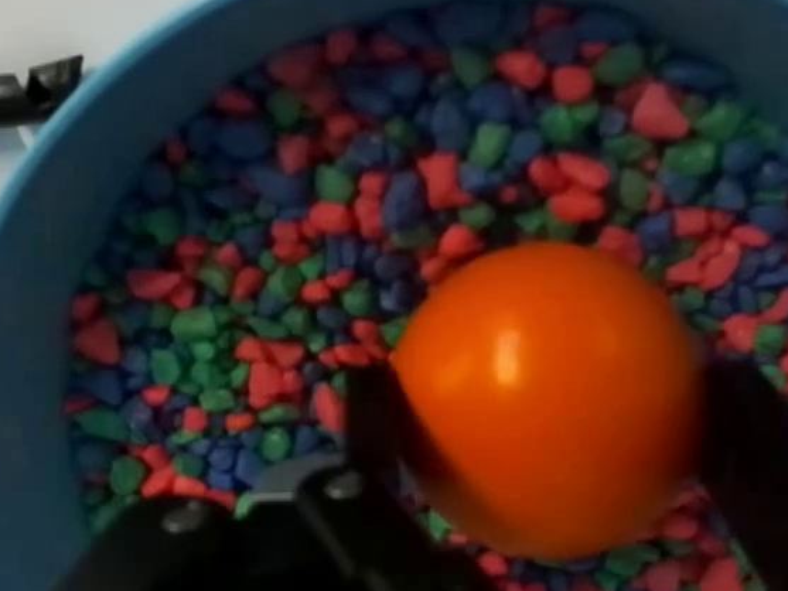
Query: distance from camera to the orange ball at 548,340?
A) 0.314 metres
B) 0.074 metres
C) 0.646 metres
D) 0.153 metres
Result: D) 0.153 metres
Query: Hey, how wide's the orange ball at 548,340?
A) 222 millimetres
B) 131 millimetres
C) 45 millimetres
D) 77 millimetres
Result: C) 45 millimetres
